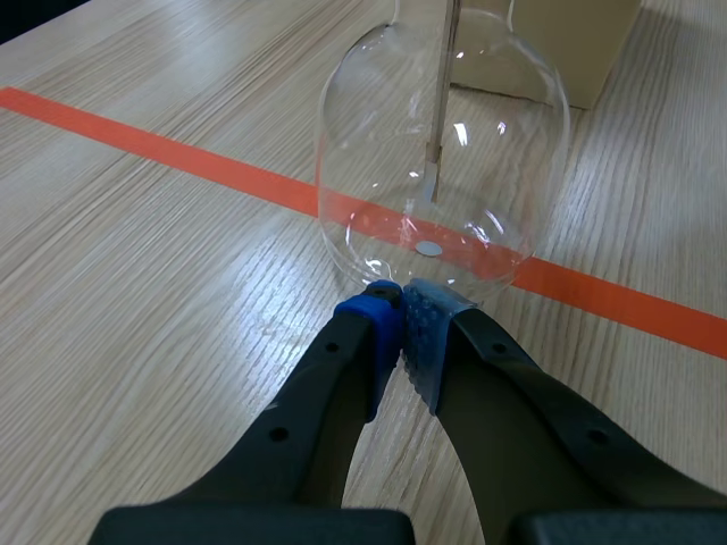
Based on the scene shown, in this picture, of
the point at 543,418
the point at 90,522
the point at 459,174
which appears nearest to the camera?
the point at 543,418

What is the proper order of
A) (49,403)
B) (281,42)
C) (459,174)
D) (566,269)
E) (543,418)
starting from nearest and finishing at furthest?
(543,418) < (49,403) < (566,269) < (459,174) < (281,42)

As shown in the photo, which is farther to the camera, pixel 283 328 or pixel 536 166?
pixel 536 166

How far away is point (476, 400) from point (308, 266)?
0.13 metres

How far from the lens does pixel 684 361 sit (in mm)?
172

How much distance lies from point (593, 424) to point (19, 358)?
0.684ft

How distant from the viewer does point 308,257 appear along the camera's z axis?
0.680 feet

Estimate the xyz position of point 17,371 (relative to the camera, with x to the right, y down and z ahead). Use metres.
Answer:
(-0.139, 0.036, 0.176)

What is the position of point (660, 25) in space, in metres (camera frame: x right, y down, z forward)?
(0.222, -0.194, 0.335)

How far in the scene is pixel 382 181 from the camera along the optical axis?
0.23 meters

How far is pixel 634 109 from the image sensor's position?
0.27 meters

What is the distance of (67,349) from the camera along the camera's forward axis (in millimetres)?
182

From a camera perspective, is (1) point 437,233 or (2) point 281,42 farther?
(2) point 281,42

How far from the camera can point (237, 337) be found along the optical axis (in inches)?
7.20

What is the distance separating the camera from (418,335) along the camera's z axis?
0.12 meters

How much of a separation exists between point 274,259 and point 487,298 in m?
0.10

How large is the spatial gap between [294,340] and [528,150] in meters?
0.17

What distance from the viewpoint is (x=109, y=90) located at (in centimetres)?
30.1

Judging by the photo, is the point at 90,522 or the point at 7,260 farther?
the point at 7,260

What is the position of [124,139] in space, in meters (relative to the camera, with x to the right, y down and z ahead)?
(-0.146, -0.086, 0.266)

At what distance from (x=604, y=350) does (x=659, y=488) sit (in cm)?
13.0

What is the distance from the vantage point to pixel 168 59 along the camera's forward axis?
0.32 metres

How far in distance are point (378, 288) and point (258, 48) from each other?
0.28 meters
